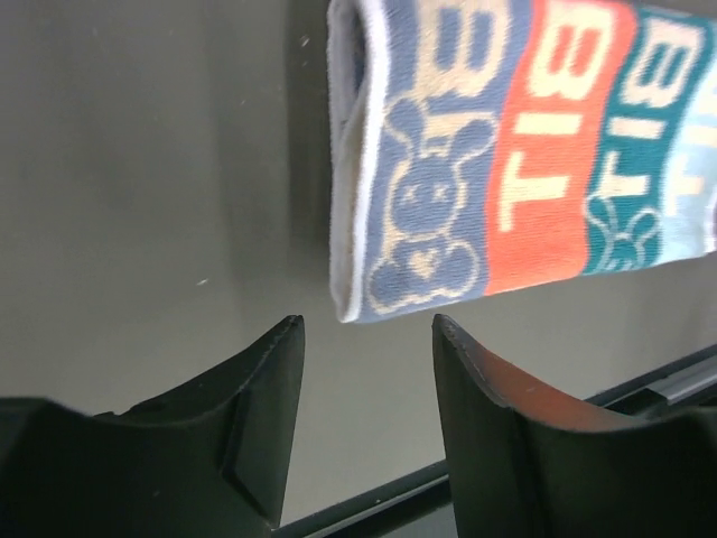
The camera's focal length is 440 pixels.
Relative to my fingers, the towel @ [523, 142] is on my right.
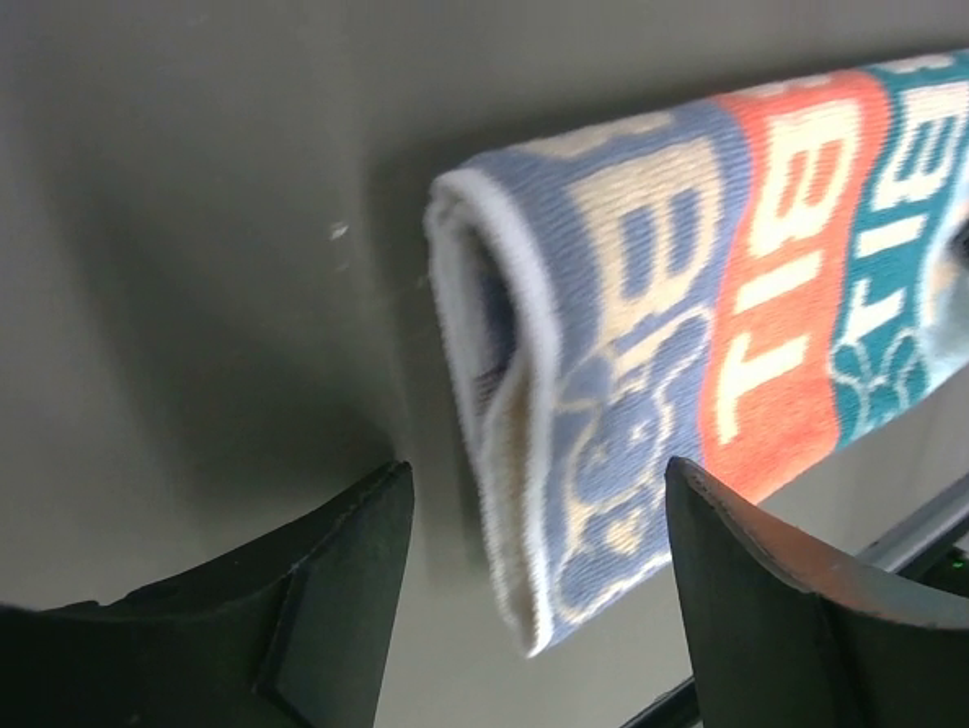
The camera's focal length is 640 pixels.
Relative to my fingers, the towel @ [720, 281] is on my right.
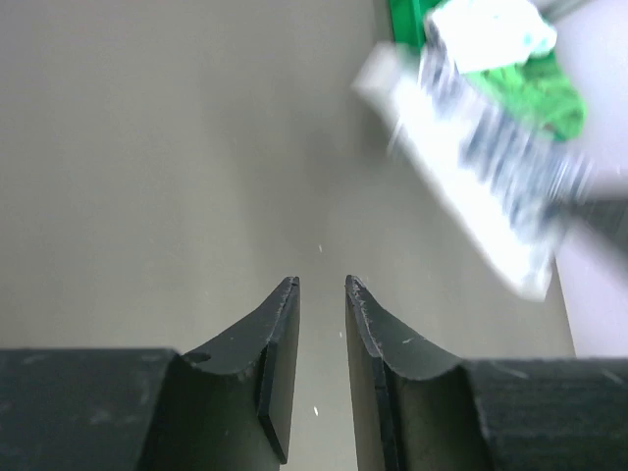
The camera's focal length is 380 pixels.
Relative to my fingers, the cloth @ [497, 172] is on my right.
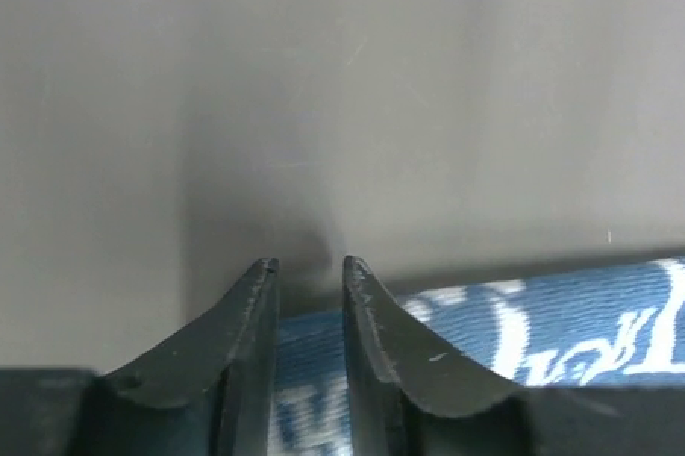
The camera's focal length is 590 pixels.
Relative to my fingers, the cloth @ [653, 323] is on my right.
